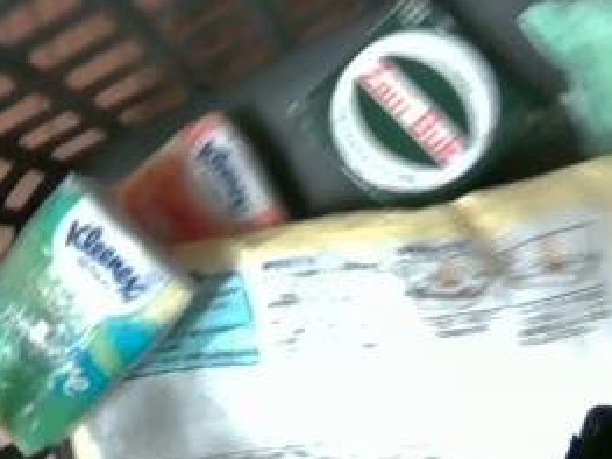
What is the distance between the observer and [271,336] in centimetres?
25.2

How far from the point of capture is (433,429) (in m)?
0.250

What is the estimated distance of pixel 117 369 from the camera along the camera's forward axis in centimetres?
22.7

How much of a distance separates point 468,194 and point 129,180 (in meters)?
0.123

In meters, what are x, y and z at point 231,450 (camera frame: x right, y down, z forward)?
(-0.026, 0.074, 0.259)

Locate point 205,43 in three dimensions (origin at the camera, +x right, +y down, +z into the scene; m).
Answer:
(-0.034, -0.063, 0.253)

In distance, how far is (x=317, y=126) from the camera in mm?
272

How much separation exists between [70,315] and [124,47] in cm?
8.5

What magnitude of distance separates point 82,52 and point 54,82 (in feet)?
0.058

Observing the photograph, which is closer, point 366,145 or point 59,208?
point 59,208

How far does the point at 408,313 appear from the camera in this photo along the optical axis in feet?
0.802

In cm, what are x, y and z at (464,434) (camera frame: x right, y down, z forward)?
(4.9, 6.5, 25.0)

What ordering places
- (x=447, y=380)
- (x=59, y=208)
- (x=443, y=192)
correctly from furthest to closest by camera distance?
(x=443, y=192), (x=447, y=380), (x=59, y=208)

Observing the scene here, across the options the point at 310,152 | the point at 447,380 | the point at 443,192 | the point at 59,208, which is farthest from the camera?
the point at 310,152

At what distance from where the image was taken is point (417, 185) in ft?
0.879

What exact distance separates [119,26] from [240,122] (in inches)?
3.38

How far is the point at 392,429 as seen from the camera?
9.90 inches

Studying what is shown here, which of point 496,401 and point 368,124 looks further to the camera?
point 368,124

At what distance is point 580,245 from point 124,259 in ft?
0.458

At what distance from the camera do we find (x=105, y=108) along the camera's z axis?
26.5 cm

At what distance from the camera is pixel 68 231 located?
0.734 ft

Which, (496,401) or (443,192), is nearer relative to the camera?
(496,401)

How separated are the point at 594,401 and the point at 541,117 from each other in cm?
10.0
